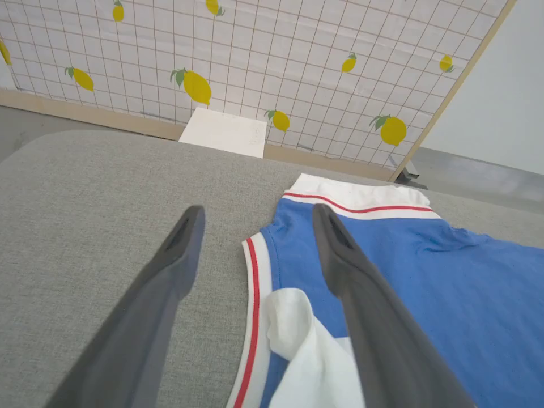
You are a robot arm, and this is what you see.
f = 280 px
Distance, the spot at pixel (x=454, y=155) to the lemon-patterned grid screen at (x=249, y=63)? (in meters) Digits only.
0.91
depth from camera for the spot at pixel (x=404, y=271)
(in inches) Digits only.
10
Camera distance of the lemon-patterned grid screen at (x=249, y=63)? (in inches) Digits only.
28
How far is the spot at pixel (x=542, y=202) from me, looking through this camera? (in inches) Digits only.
45
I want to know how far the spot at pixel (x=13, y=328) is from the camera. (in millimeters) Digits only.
164
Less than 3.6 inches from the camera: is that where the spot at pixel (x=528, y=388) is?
no
